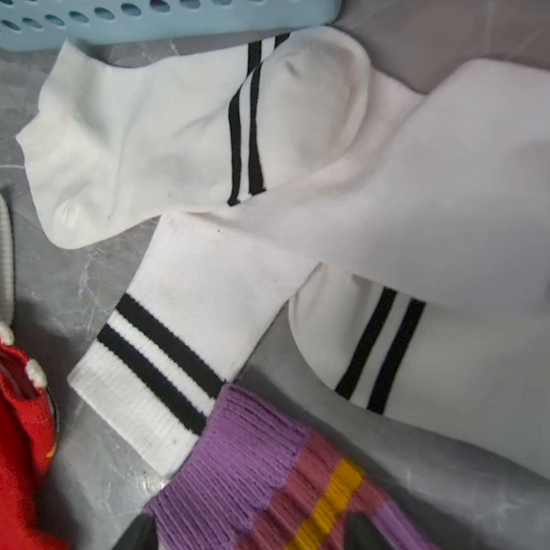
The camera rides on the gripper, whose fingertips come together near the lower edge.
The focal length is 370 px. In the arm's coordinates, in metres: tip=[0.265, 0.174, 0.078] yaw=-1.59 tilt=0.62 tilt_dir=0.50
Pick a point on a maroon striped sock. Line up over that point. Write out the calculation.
Maroon striped sock: at (273, 527)
Spot straight below the gripper: (293, 461)
Error right in the image ≈ -0.008 m
Error up in the image ≈ -0.023 m
Image right, in the arm's axes = (cos(yaw), sin(yaw)) = (cos(-1.59), sin(-1.59)) = (-0.019, -1.000)
Image up, in the arm's axes = (-sin(yaw), cos(yaw)) = (1.000, -0.019)
Move = error right * image right + error up * image up = -0.008 * (-0.019, -1.000) + (-0.023) * (1.000, -0.019) = (-0.023, 0.008) m
New position = tip + move = (0.265, 0.174) + (-0.023, 0.008) = (0.242, 0.182) m
Distance to move = sqrt((-0.023)^2 + 0.008^2) = 0.024 m
Already lined up (within 0.02 m)? 0.024 >= 0.02, so no
